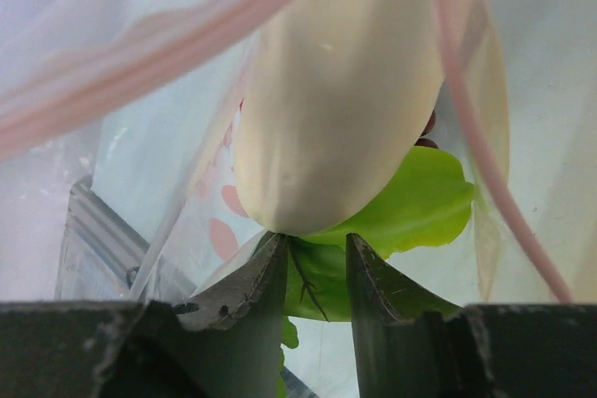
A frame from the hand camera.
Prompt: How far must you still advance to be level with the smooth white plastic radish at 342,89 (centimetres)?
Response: approx. 3.6 centimetres

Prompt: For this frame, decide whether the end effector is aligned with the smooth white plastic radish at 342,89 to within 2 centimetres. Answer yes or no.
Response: no

